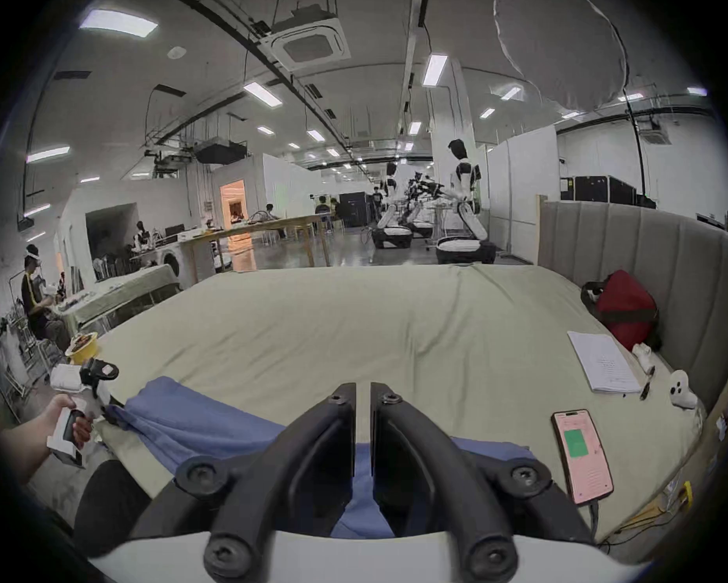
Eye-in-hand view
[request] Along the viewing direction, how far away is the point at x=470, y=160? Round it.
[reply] ~80 inches
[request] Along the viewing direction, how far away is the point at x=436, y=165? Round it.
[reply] ~195 inches
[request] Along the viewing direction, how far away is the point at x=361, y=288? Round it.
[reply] ~33 inches
